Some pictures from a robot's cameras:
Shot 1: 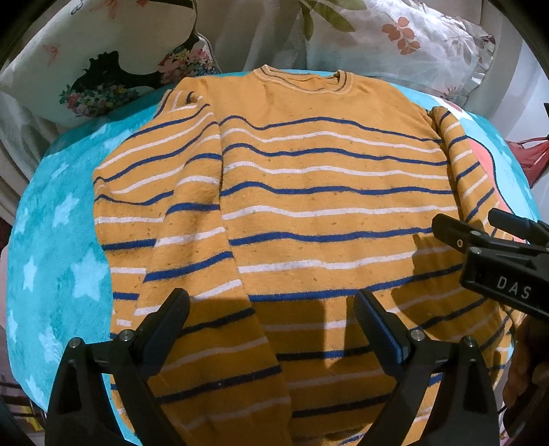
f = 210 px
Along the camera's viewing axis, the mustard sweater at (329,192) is 163 millimetres out.
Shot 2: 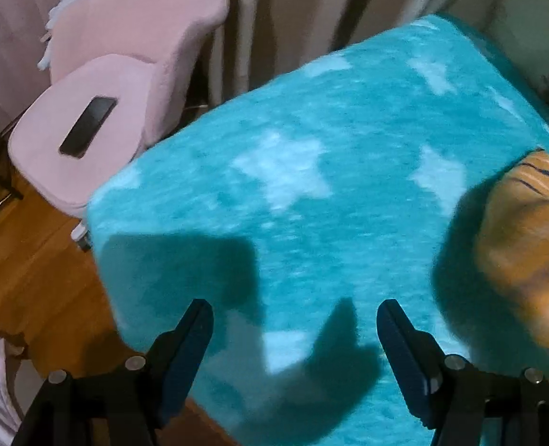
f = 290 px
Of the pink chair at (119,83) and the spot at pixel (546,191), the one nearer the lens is the spot at pixel (546,191).
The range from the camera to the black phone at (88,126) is 546 millimetres.
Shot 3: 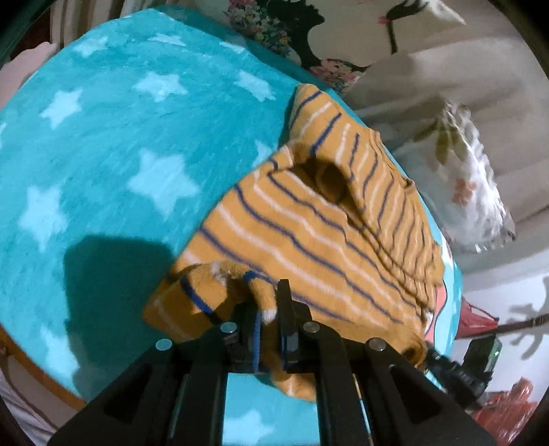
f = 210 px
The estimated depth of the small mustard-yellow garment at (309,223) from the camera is 206 millimetres.
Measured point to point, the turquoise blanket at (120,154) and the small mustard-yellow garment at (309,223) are 187 millimetres apart.
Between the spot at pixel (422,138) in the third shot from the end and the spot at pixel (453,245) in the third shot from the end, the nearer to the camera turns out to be the spot at pixel (453,245) in the third shot from the end.
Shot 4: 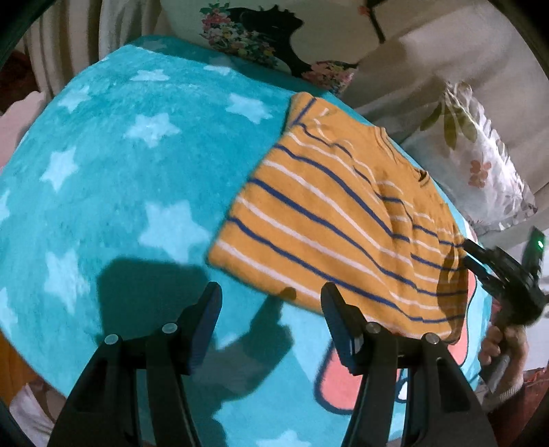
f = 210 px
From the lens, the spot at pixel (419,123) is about 300 millimetres away.
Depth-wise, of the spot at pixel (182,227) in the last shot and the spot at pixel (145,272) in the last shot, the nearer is the spot at pixel (145,272) in the last shot.
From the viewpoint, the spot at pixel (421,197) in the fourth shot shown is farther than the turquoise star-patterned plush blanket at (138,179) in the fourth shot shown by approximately 102 millimetres.
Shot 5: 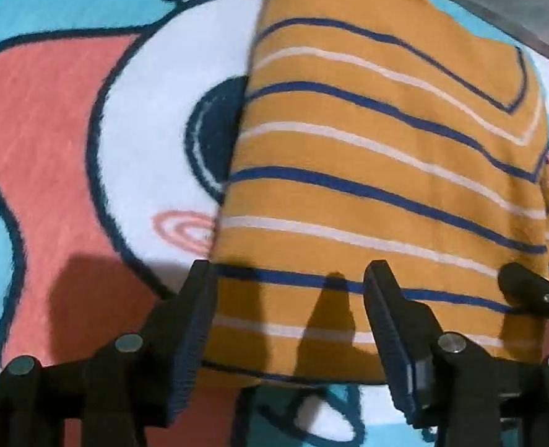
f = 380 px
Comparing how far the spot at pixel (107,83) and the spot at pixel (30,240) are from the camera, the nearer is the spot at pixel (30,240).
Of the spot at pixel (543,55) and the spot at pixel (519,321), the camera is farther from the spot at pixel (543,55).
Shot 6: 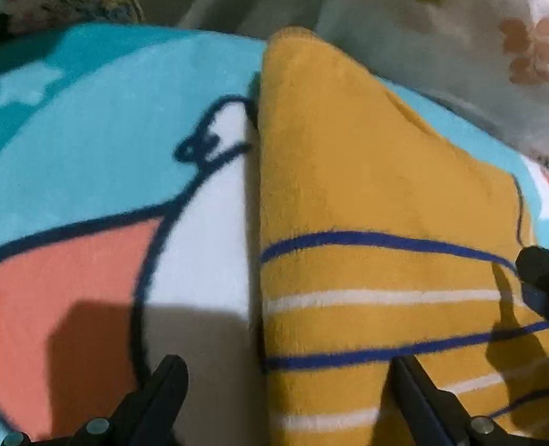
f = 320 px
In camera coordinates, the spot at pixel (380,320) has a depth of 104 millimetres.
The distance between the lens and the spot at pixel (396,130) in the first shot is 207 millimetres.
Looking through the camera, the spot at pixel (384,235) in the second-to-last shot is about 165 millimetres away.
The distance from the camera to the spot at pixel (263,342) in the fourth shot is 155 millimetres.
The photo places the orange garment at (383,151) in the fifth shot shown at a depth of 172 millimetres.
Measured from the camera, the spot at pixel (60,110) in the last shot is 160 millimetres away.
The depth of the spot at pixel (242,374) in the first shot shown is 101 millimetres.
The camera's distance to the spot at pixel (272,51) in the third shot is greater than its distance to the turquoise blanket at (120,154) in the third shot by 117 millimetres.
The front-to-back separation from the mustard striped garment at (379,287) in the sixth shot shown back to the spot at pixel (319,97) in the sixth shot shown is 34 millimetres.
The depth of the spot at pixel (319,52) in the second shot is 494 millimetres.
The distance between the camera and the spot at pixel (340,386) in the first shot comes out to 102 millimetres.
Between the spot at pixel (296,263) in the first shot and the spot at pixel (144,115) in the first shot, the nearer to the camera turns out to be the spot at pixel (296,263) in the first shot.
